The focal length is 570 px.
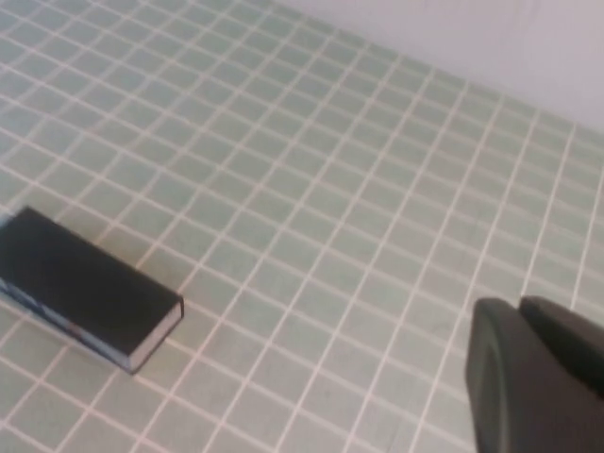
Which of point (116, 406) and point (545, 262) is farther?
point (545, 262)

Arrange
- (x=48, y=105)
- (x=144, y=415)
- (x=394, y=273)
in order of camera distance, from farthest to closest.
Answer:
(x=48, y=105), (x=394, y=273), (x=144, y=415)

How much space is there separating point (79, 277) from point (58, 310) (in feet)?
0.107

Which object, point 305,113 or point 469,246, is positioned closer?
point 469,246

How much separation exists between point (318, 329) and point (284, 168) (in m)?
0.201

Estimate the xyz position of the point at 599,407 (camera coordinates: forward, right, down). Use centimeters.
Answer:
(7.8, 4.0, 2.3)

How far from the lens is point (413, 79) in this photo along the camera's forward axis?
0.754 metres

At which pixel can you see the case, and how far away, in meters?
[80,283], 0.480 meters

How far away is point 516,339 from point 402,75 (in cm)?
70.6

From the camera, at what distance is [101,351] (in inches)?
18.52

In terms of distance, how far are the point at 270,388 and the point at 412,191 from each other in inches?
11.04

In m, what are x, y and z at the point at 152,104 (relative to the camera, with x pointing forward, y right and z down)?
(0.673, -0.173, -0.157)

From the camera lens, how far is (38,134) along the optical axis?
62.6 cm

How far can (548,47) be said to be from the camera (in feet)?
2.244

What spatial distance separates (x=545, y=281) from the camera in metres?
0.582

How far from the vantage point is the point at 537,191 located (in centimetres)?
65.8

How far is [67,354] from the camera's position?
0.481 metres

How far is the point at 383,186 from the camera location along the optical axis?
0.636m
